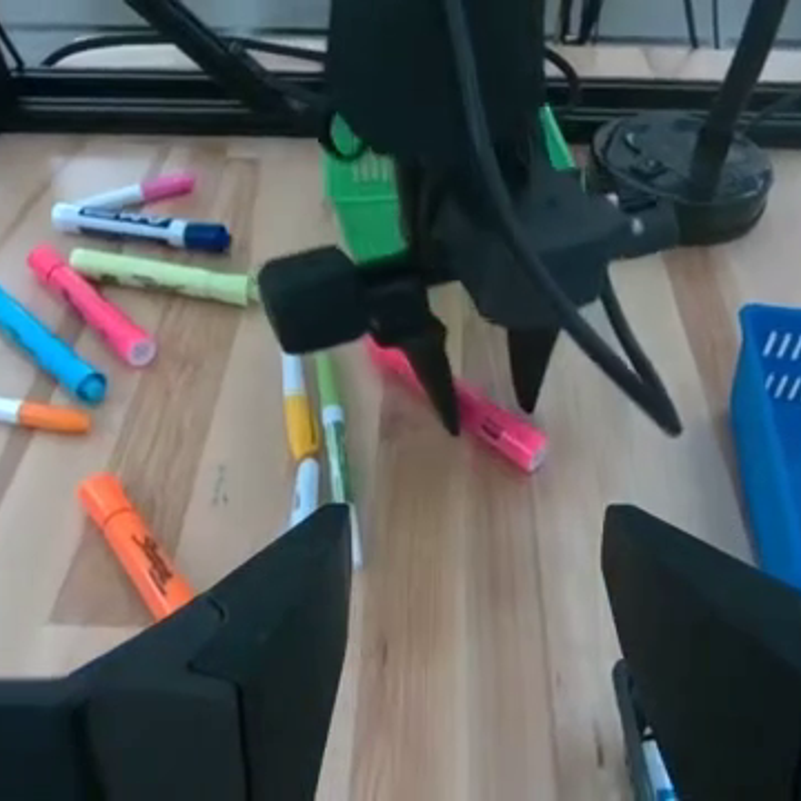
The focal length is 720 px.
Would a rightward sideways sweep of the gripper, in the camera's view, be the direction that could clip the green marker at pixel 334,421?
no
If y coordinates were measured upward from the bottom edge of the photo, which of the blue-capped marker at pixel 10,314 or the all-orange marker at pixel 163,588 would have the larger y?
the blue-capped marker
When the wrist drifts right in the image from above the blue-capped marker at pixel 10,314, is it going away from or toward the green marker at pixel 334,421?
toward
Going to the all-orange marker at pixel 163,588 and then back again, does the gripper move leftward first, in the camera's view?
yes
If the blue-capped marker at pixel 10,314 gets towed away from the middle of the image, which side goes last, right or left?
right
